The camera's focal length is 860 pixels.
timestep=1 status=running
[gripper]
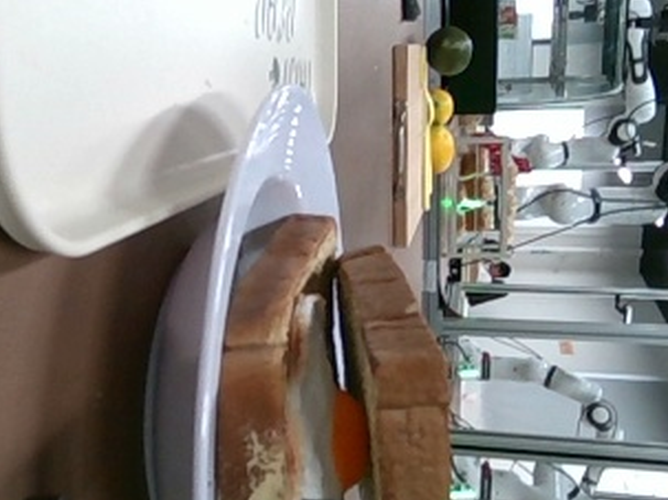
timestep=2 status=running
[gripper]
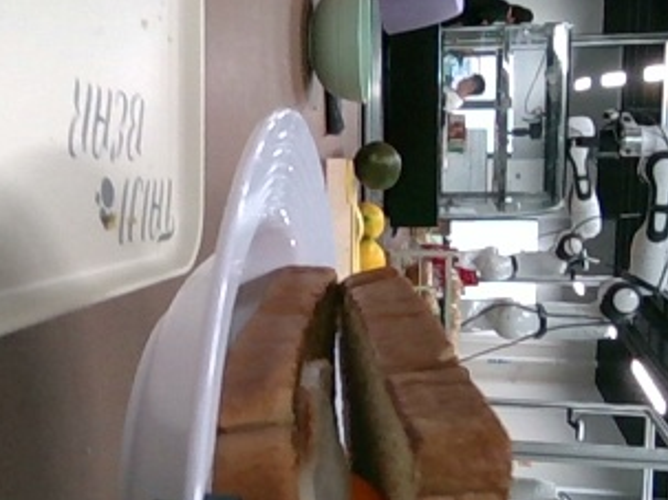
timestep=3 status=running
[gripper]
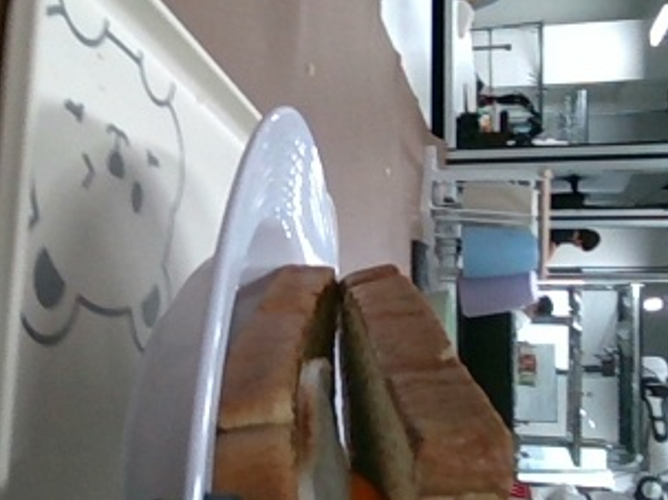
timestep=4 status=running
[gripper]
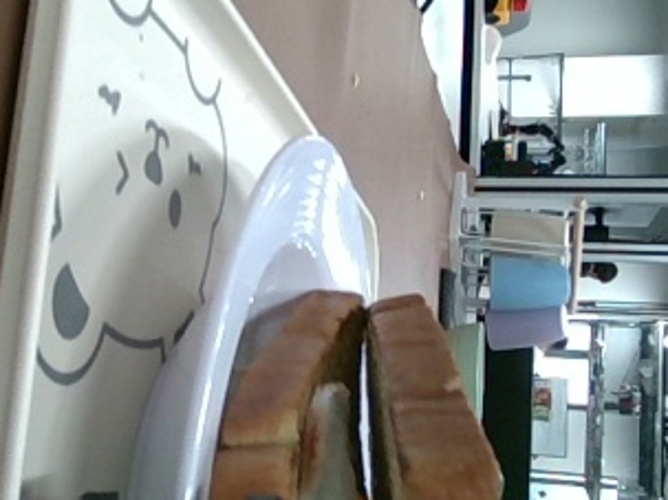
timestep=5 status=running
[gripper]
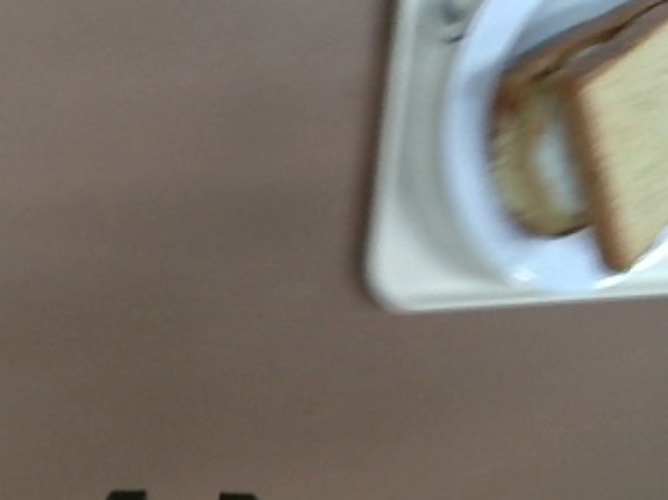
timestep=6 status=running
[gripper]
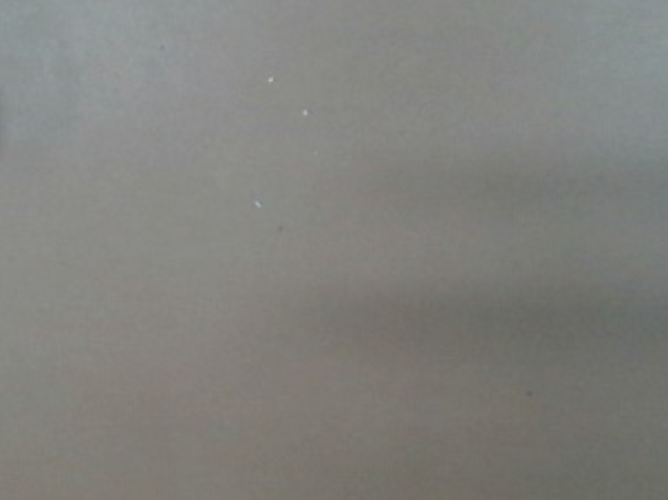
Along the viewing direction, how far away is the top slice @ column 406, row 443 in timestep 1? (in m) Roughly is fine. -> Approx. 0.21 meters.
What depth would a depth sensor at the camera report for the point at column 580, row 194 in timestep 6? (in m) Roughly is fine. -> Approx. 0.61 meters.
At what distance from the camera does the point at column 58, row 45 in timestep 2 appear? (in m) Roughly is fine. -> Approx. 0.30 meters.
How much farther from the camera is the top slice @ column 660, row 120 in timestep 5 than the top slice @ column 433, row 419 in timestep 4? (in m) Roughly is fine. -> 0.29 meters.
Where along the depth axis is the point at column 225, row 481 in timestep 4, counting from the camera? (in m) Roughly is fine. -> Approx. 0.18 meters.
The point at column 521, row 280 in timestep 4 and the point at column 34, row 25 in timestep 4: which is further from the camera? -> The point at column 521, row 280 in timestep 4.
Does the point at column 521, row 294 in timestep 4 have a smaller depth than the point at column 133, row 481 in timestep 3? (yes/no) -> No.
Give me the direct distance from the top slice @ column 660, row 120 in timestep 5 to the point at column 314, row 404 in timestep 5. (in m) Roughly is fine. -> Approx. 0.26 meters.
